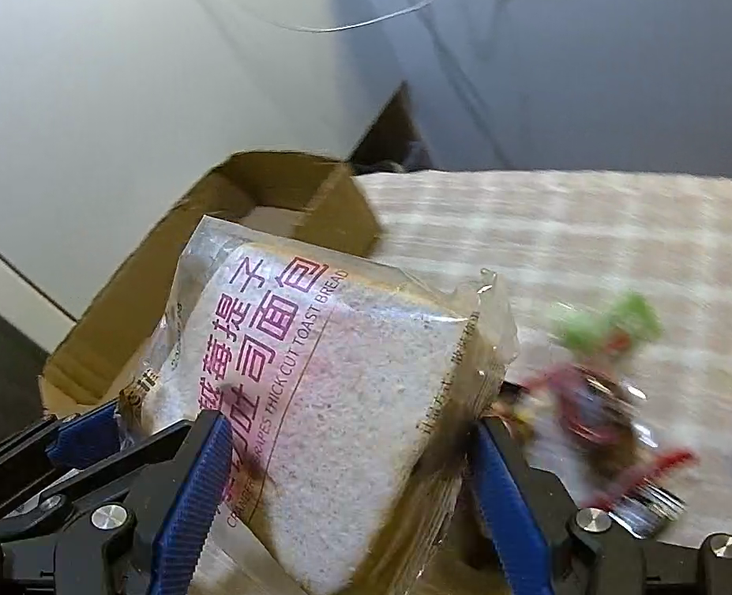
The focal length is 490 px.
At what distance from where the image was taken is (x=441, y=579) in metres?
0.19

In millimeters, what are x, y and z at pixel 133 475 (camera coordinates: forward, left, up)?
(114, 62, -48)

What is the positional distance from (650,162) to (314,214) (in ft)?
2.09

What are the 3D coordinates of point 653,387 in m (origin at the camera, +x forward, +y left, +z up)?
(0.197, -0.135, -0.042)

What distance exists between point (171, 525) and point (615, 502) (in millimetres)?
172

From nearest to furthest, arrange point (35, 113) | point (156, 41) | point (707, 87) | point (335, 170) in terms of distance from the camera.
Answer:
point (335, 170) < point (35, 113) < point (156, 41) < point (707, 87)

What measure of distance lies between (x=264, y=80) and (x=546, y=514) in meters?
0.59

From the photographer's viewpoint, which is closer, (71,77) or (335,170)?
(335,170)

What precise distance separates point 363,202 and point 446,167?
644 millimetres

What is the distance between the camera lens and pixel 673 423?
0.18 meters

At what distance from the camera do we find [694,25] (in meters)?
0.45

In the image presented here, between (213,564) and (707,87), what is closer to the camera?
(213,564)

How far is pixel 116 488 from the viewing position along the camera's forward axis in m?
0.11

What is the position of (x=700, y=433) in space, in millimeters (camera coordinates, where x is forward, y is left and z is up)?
(173, -149, -60)

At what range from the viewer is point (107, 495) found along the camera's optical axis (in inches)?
4.23

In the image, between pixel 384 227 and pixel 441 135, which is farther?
pixel 441 135

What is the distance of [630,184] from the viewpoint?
273mm

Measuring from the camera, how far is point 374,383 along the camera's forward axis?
0.11m

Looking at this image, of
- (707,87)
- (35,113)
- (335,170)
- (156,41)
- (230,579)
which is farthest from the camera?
(707,87)

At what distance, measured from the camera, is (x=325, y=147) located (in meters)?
0.66

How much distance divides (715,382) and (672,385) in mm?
22

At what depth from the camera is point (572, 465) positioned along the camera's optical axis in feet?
0.64

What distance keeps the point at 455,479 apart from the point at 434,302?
1.69 inches
